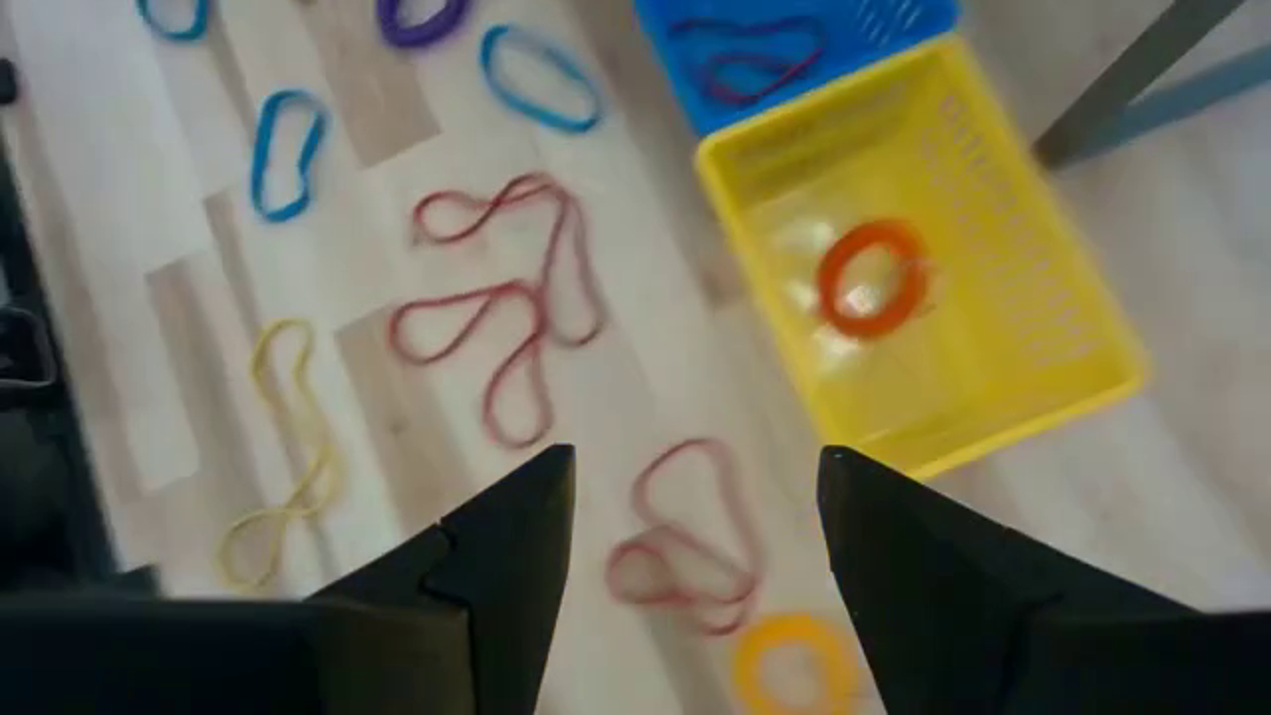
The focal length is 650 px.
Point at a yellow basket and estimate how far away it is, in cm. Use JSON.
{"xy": [894, 145], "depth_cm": 30.2}
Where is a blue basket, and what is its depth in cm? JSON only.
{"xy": [862, 30], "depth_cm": 31.0}
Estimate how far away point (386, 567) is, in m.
0.065
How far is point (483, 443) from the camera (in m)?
0.307
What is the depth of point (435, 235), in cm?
32.6
